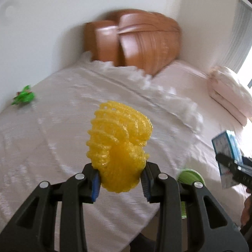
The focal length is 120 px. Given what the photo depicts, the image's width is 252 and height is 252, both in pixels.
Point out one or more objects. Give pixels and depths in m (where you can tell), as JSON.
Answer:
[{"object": "yellow foam fruit net", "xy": [118, 143]}, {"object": "wooden headboard", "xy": [132, 40], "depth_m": 0.538}, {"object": "green basket", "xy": [190, 175], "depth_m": 0.565}, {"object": "carton", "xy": [227, 147]}, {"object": "green wrapper", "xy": [24, 97], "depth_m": 0.280}, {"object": "folded pink quilt", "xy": [233, 93]}]

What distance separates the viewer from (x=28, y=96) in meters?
0.29

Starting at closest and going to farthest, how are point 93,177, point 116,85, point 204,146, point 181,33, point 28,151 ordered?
1. point 93,177
2. point 28,151
3. point 116,85
4. point 204,146
5. point 181,33

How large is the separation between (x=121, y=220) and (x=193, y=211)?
185 millimetres

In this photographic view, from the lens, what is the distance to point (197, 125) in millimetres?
313

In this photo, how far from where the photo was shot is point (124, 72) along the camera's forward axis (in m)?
0.39

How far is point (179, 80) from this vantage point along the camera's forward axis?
104.6cm

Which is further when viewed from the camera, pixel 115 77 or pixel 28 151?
pixel 115 77

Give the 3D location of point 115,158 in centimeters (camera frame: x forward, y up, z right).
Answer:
(8.8, -2.5, -0.8)

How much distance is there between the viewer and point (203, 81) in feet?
3.87

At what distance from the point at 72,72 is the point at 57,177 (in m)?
0.40

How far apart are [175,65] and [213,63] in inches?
26.28

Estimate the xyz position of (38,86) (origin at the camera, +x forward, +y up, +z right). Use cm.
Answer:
(36.2, 15.6, -34.1)

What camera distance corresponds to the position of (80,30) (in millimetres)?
381

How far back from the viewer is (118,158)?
0.09 m

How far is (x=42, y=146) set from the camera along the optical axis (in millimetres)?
233

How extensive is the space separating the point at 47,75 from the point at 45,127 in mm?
290

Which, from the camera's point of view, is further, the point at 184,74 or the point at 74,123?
the point at 184,74
